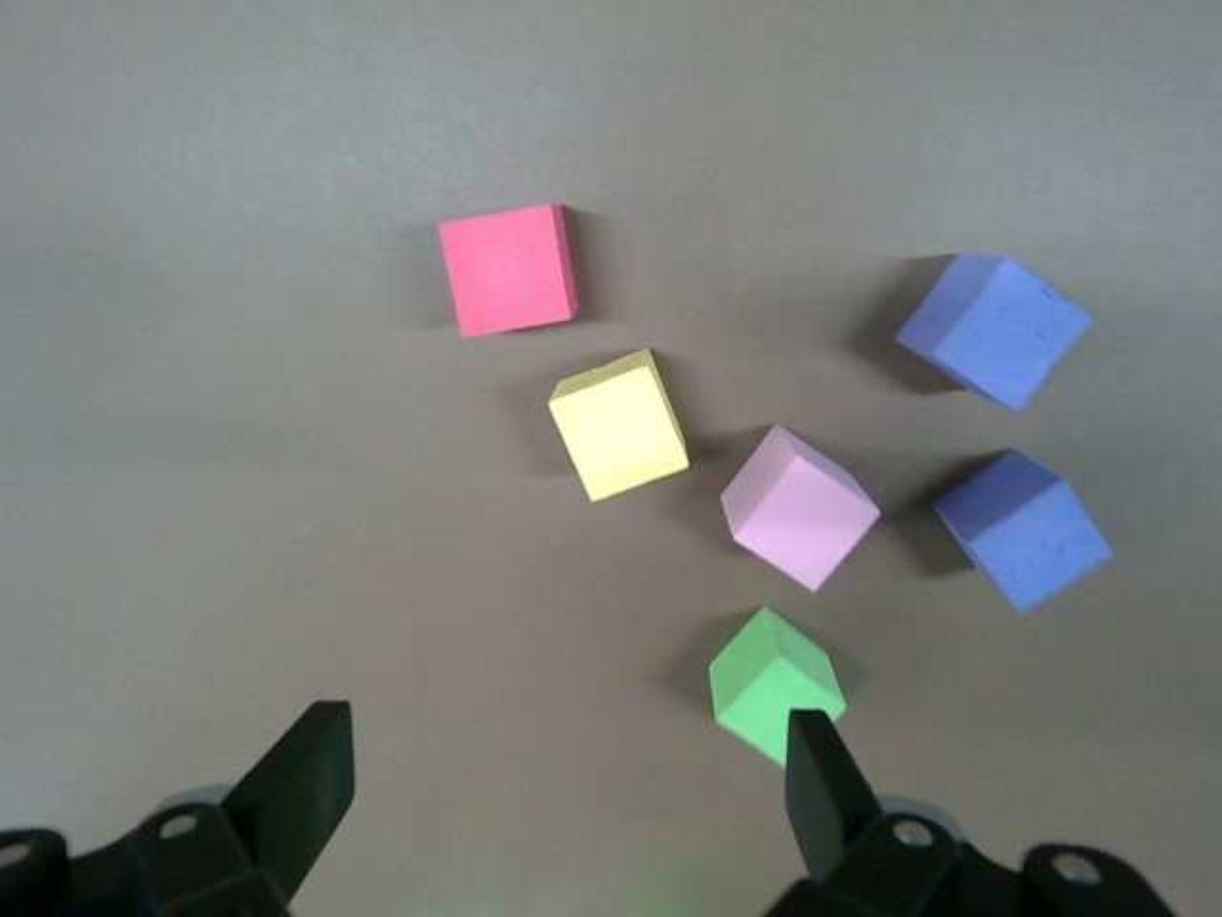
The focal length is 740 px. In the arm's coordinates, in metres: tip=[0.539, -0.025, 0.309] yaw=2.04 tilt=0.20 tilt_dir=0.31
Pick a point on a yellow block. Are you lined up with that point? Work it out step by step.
Yellow block: at (613, 415)
Going straight down, the gripper lands at: (612, 448)
Gap right in the image: about 0.001 m
Gap up in the image: about 0.018 m
Image right, in the arm's axes = (cos(yaw), sin(yaw)) = (cos(2.04), sin(2.04)) = (-0.452, 0.892)
Image up, in the arm's axes = (-sin(yaw), cos(yaw)) = (-0.892, -0.452)
Move = gap right * image right + gap up * image up = 0.001 * (-0.452, 0.892) + 0.018 * (-0.892, -0.452) = (-0.017, -0.007) m
New position = tip + move = (0.539, -0.025) + (-0.017, -0.007) = (0.522, -0.032) m
Distance to move = sqrt((-0.017)^2 + (-0.007)^2) = 0.018 m
Lined up (within 0.02 m)? 0.018 < 0.02, so yes
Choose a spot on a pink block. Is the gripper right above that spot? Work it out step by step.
Pink block: at (506, 258)
Going straight down, the gripper lands at: (612, 448)
Gap right in the image: about -0.052 m
Gap up in the image: about 0.103 m
Image right, in the arm's axes = (cos(yaw), sin(yaw)) = (cos(2.04), sin(2.04)) = (-0.452, 0.892)
Image up, in the arm's axes = (-sin(yaw), cos(yaw)) = (-0.892, -0.452)
Move = gap right * image right + gap up * image up = -0.052 * (-0.452, 0.892) + 0.103 * (-0.892, -0.452) = (-0.068, -0.093) m
New position = tip + move = (0.539, -0.025) + (-0.068, -0.093) = (0.471, -0.118) m
Distance to move = sqrt((-0.068)^2 + (-0.093)^2) = 0.115 m
Lined up (within 0.02 m)? 0.115 >= 0.02, so no
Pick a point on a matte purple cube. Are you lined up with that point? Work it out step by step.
Matte purple cube: at (990, 323)
Going straight down, the gripper lands at: (612, 448)
Gap right in the image: about 0.200 m
Gap up in the image: about 0.066 m
Image right, in the arm's axes = (cos(yaw), sin(yaw)) = (cos(2.04), sin(2.04)) = (-0.452, 0.892)
Image up, in the arm's axes = (-sin(yaw), cos(yaw)) = (-0.892, -0.452)
Move = gap right * image right + gap up * image up = 0.200 * (-0.452, 0.892) + 0.066 * (-0.892, -0.452) = (-0.149, 0.149) m
New position = tip + move = (0.539, -0.025) + (-0.149, 0.149) = (0.390, 0.124) m
Distance to move = sqrt((-0.149)^2 + 0.149^2) = 0.211 m
Lined up (within 0.02 m)? 0.211 >= 0.02, so no
